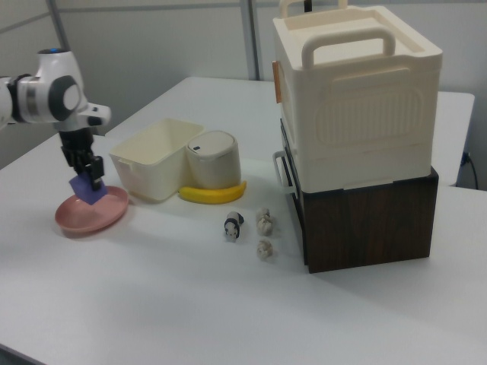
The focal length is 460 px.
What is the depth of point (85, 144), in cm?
111.1
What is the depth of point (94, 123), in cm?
108.2
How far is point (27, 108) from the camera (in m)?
0.942
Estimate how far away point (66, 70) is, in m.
0.999
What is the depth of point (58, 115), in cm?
96.1
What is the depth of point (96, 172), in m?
1.132
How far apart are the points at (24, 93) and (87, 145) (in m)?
0.213
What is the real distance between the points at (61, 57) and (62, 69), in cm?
2.7
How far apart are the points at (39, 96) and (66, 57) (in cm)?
12.3
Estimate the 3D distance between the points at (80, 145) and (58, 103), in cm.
17.4
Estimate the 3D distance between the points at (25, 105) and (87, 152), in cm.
21.3
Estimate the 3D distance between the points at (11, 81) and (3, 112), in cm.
24.5
